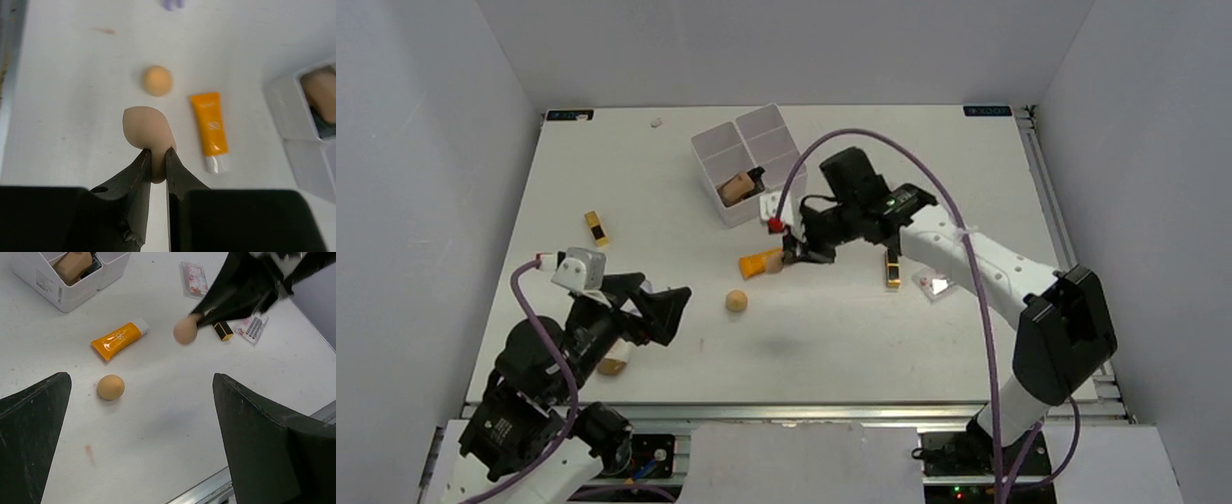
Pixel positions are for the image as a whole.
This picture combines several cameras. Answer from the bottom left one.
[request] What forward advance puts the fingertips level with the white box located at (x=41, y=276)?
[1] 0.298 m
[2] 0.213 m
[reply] [1] 0.298 m
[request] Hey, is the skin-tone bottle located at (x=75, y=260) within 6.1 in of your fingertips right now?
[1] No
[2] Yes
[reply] [1] No
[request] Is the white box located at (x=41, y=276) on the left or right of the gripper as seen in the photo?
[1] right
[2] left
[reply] [2] left
